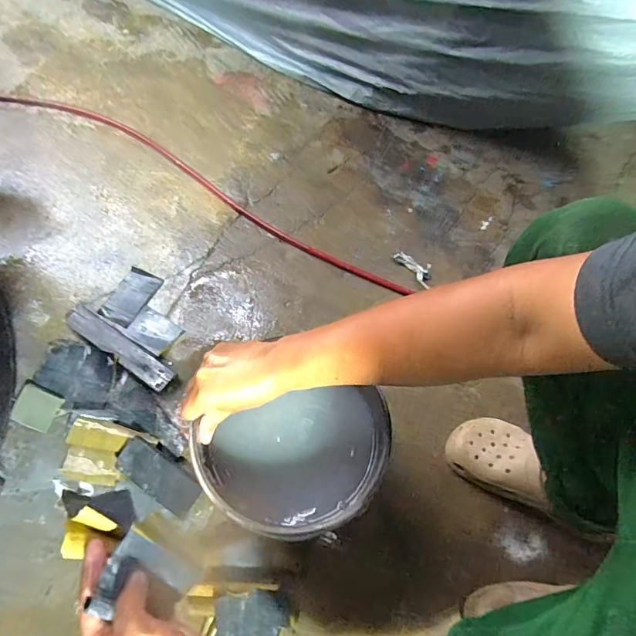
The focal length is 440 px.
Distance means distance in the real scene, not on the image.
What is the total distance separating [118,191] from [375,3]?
68.8 cm

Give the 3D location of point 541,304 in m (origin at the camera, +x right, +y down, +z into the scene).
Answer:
(0.169, -0.010, 0.330)

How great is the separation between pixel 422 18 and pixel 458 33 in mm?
78

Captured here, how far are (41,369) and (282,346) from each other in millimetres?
538

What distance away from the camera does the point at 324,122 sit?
108.1 centimetres

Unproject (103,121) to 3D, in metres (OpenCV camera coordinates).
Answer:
(-0.519, -0.476, 1.057)

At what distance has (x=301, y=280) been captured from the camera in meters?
0.868

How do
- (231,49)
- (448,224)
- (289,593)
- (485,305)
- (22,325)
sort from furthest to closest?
(231,49) → (448,224) → (22,325) → (289,593) → (485,305)

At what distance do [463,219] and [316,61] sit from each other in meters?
0.561

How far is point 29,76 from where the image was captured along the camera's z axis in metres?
1.122

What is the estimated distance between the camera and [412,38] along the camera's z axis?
92.6 centimetres

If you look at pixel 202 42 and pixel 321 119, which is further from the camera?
pixel 202 42

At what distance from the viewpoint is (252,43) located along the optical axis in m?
1.201

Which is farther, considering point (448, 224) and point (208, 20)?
point (208, 20)

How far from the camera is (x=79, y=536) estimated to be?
0.384 metres

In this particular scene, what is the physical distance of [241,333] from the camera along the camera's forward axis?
32.24 inches

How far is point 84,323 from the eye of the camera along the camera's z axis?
2.639 feet

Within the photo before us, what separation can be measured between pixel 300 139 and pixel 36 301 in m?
0.670

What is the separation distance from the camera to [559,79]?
0.871m

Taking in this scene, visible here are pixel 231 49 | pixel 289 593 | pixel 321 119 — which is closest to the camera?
pixel 289 593

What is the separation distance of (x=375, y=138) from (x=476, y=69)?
10.31 inches

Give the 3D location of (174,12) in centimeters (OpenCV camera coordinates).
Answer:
(-42.1, -89.7, 128.1)
